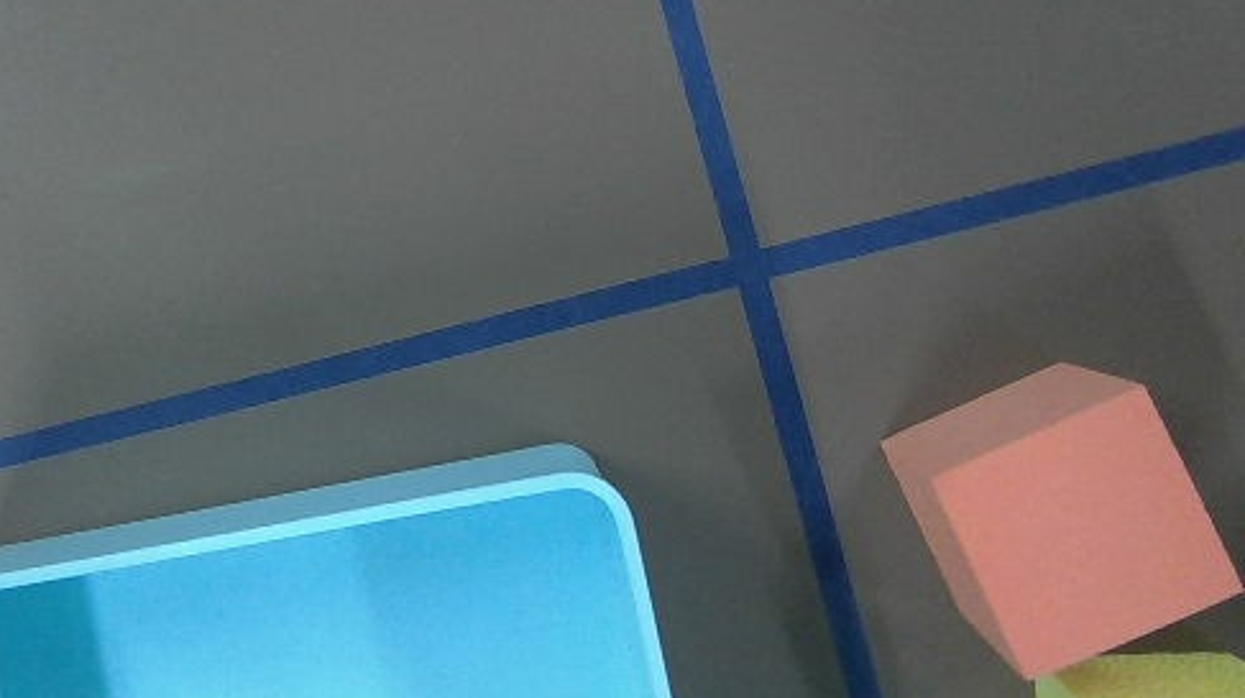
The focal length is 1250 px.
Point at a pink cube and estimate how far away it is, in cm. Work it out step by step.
Pixel: (1049, 489)
Endpoints: (1000, 389), (1123, 642)
Size in pixels = √((1123 - 1000)² + (642 - 389)²) = 281 px
Real size ≈ 7.9 cm
Distance from the camera = focal length · real size / size in pixels = 1250 · 7.9 / 281 = 35.1 cm
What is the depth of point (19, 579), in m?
0.32
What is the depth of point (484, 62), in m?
0.41
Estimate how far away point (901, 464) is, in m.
0.37
